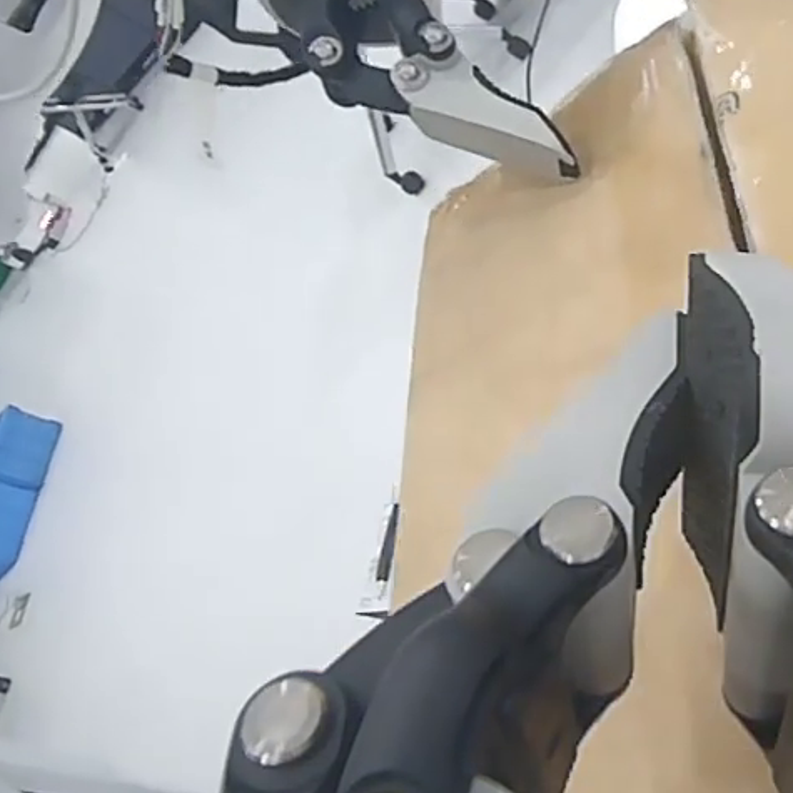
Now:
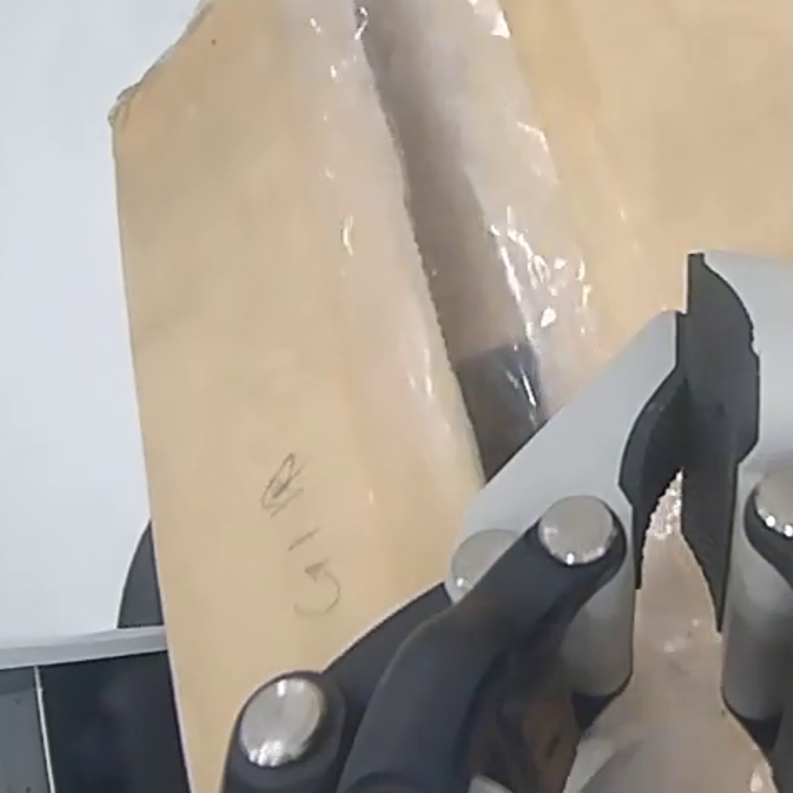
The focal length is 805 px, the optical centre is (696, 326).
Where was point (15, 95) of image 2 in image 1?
[290, 315]
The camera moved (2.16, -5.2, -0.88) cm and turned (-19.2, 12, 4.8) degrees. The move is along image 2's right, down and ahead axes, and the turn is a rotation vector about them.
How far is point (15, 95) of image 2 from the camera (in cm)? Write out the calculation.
Match in image 1: (290, 315)
Lens distortion: too large to triangulate
Depth by eye ≈ 174.3 cm
